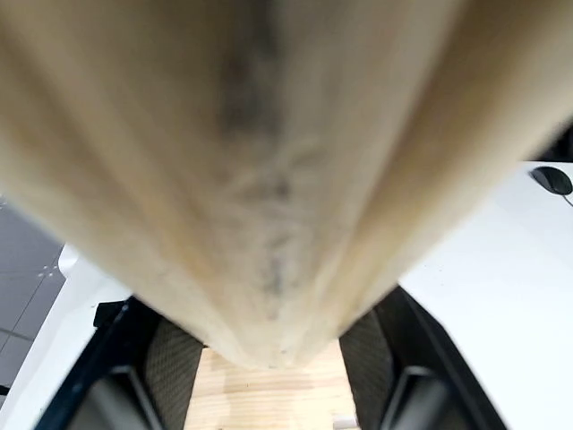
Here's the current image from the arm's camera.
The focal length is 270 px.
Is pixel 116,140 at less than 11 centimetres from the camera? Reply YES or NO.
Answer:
YES.
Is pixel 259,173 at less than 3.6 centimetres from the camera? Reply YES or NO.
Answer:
NO.
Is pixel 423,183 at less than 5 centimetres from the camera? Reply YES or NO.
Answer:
NO.
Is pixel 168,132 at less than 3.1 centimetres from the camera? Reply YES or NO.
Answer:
NO.
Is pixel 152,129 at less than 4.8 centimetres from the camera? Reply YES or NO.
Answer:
NO.
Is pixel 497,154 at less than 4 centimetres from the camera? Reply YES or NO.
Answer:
NO.
